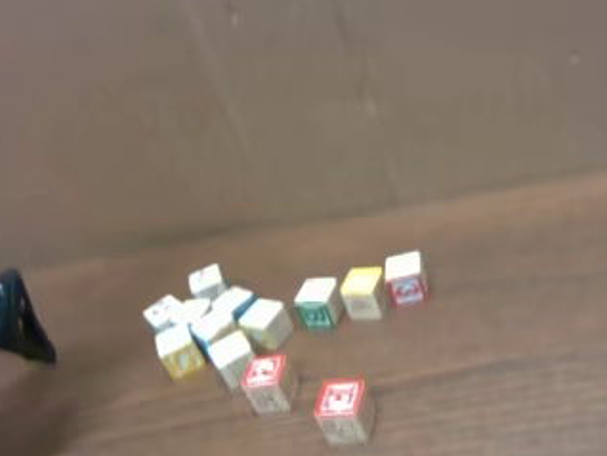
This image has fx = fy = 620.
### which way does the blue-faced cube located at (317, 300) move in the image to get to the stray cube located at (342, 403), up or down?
down

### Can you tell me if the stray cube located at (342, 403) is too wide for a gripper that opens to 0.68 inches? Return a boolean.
true

